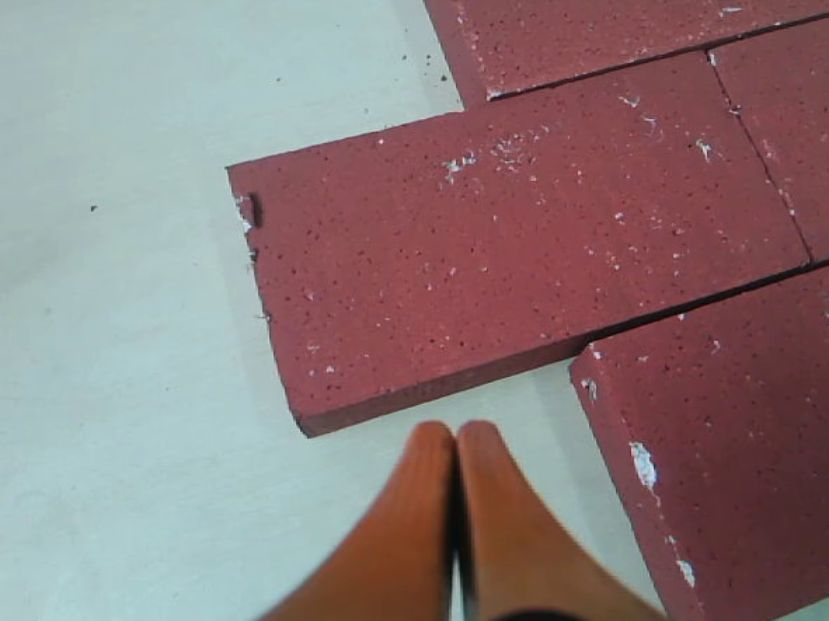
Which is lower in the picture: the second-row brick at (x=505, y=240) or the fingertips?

The fingertips

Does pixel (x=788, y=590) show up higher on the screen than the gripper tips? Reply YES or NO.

NO

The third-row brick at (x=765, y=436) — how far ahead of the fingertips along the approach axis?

Roughly 13.9cm

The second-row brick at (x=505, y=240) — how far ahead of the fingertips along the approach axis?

Roughly 18.9cm

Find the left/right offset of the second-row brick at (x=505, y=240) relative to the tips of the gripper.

2.4cm to the right

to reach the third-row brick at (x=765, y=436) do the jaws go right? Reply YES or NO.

YES

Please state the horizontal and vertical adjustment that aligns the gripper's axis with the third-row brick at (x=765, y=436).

12.5cm to the right; 8.0cm down

